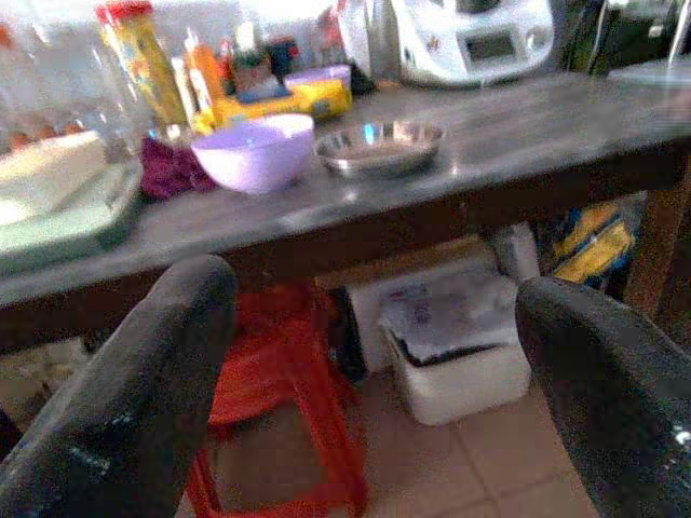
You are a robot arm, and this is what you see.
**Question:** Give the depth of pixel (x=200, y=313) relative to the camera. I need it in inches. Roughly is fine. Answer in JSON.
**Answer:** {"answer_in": 3}

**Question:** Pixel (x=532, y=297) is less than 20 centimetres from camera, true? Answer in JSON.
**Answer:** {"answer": true}

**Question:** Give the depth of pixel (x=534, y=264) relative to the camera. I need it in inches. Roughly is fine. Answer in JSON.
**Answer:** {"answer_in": 40}

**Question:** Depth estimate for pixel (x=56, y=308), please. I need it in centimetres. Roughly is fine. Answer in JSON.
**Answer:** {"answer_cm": 41}

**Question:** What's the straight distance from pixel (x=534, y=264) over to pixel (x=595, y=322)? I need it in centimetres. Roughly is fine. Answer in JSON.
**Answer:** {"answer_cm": 101}

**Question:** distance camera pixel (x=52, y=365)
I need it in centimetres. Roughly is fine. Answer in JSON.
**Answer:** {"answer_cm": 88}

